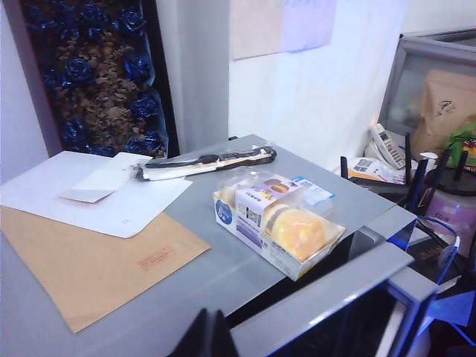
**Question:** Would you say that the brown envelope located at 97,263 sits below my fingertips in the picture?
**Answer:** No.

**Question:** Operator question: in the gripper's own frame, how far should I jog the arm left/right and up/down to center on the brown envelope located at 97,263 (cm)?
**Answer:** 13.5 centimeters left, then 15.2 centimeters down.

